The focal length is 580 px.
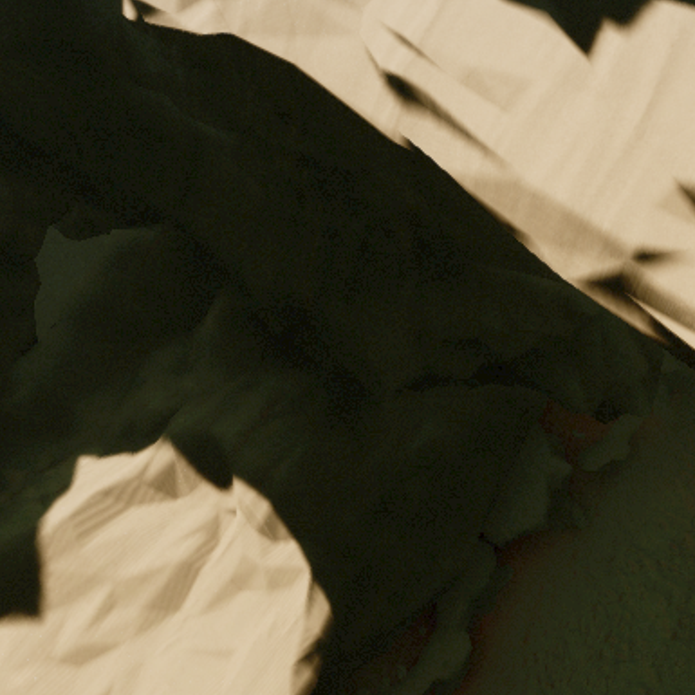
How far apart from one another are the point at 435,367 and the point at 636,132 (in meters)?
6.39

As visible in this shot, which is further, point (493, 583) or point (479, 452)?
point (493, 583)

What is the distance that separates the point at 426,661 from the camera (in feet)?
49.1

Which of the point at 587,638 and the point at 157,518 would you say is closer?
the point at 157,518

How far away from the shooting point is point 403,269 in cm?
1206

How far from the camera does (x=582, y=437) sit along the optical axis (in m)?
20.5

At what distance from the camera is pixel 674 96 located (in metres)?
6.16

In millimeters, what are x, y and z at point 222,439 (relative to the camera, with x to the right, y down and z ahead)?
(-2513, 1958, 12730)

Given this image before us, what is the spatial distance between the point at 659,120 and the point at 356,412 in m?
9.67

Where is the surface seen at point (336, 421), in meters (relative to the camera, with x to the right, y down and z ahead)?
(-0.16, 1.77, 13.89)

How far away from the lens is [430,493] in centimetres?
1425

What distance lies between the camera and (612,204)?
6.20m

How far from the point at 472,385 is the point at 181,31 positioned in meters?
8.46

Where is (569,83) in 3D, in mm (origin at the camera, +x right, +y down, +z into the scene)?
(2755, -3244, 6830)

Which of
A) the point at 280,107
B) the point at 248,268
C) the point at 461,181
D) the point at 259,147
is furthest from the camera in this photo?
the point at 248,268

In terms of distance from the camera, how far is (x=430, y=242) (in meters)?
10.9

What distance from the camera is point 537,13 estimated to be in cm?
713

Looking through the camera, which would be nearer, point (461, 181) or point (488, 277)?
point (461, 181)

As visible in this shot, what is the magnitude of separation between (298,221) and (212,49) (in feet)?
12.8

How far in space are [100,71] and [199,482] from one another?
8805mm

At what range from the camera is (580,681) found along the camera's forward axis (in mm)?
15189

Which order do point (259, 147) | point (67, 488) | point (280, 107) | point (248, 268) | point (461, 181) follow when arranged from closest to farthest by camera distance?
1. point (461, 181)
2. point (280, 107)
3. point (259, 147)
4. point (67, 488)
5. point (248, 268)

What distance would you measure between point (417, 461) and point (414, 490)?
707 millimetres
